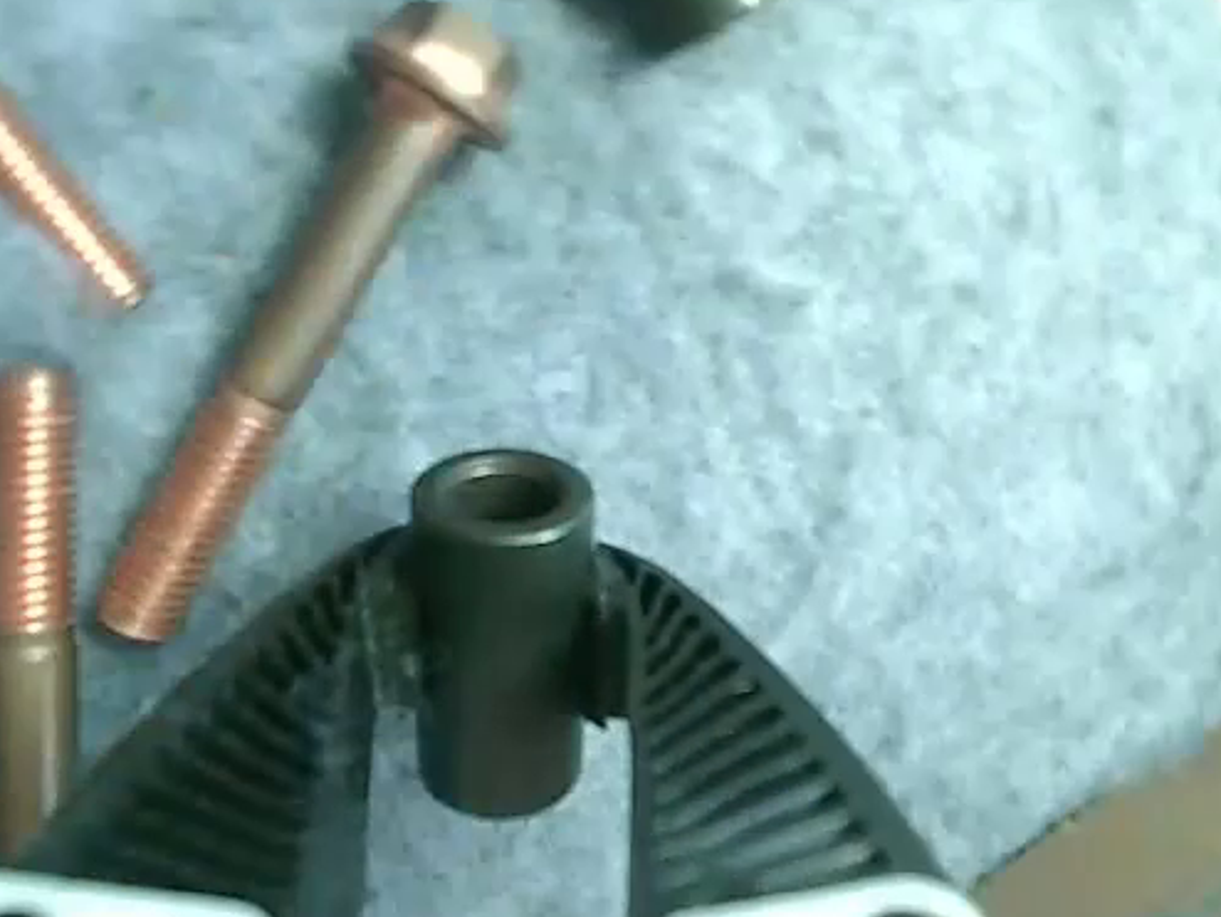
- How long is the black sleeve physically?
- About 3.8 centimeters
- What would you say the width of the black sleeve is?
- About 1.8 centimeters
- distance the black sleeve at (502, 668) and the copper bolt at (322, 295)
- About 4.4 centimeters
